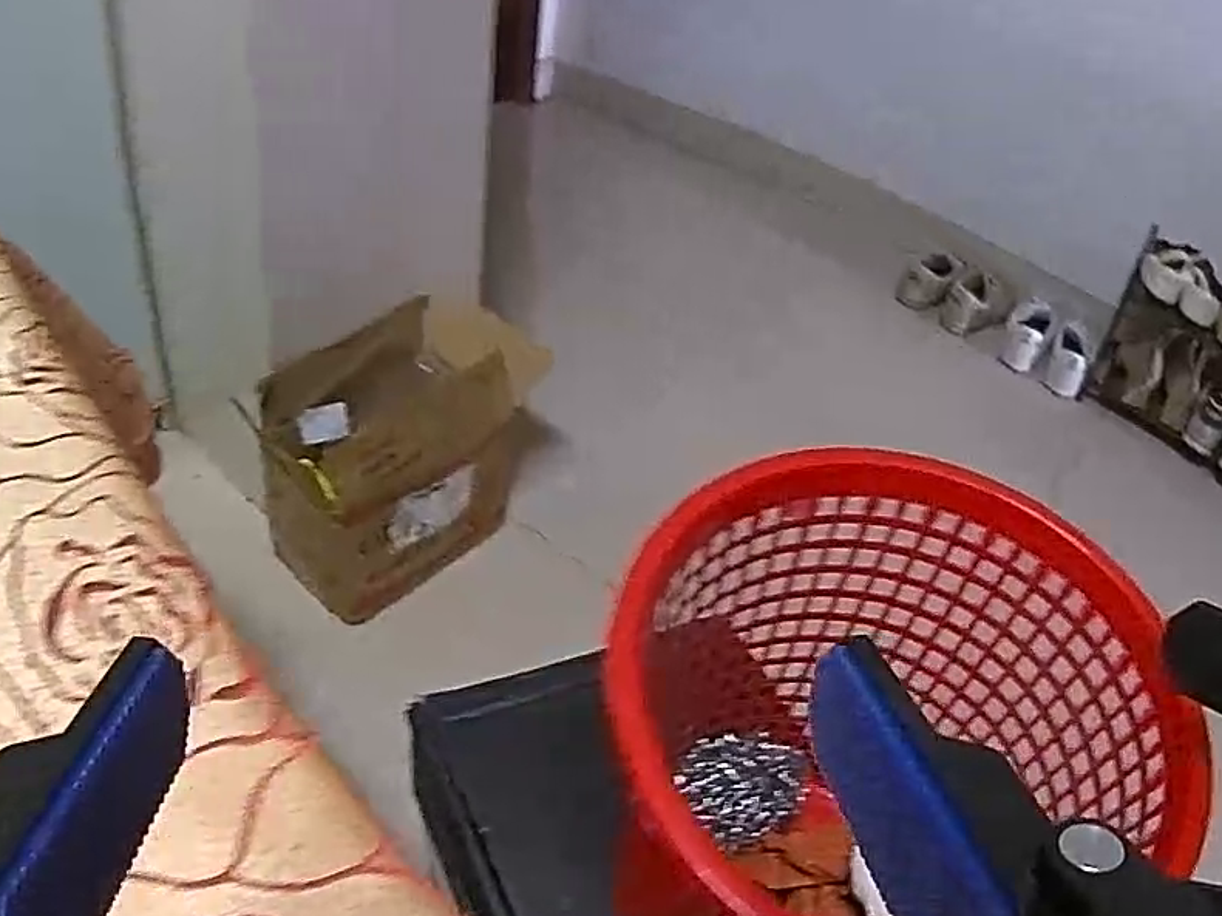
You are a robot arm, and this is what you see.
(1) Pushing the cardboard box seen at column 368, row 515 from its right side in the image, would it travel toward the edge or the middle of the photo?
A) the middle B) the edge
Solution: B) the edge
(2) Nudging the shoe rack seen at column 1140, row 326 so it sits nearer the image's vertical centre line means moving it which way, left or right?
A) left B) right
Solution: A) left
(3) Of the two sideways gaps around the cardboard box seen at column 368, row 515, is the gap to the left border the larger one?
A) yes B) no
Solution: B) no
